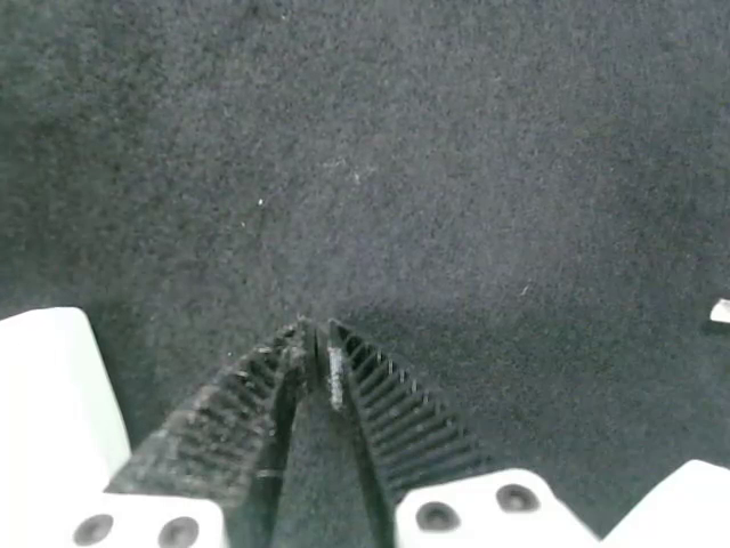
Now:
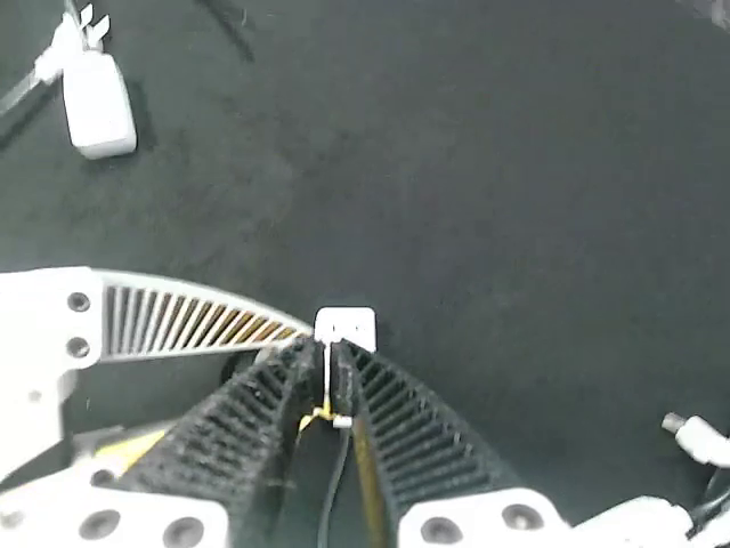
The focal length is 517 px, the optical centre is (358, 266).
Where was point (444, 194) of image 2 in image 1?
[204, 48]
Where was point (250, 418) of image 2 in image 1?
on the gripper
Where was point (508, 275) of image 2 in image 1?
[375, 190]
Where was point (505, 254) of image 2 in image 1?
[362, 145]
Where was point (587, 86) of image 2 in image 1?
out of view
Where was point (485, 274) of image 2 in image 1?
[329, 200]
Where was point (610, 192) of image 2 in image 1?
out of view
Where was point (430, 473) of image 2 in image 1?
on the gripper
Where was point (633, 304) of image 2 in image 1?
[630, 180]
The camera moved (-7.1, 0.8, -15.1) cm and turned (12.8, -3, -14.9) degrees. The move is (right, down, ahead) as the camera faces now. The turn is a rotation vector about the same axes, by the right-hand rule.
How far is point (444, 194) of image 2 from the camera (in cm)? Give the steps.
Match in image 1: (204, 48)
Lens distortion: small
Corrected for the turn = (204, 48) rotated by (-12.8, 3, 14.9) degrees = (284, 149)
Shift in x = 284 - 444 = -160 px
Pixels from centre = 284 - 358 = -74 px
Depth = (focal length × move right - pixels from centre × move ahead) / shift = (517 × (-7.1) - (-74) × (-15.1)) / (-160) = (-3670.7 - 1117.4) / (-160) = -4788.1 / (-160) = 29.9 cm
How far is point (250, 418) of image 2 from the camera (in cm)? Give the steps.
Match in image 1: it moves with the camera, so can't triangulate
Estimated depth ≈ 9.5 cm
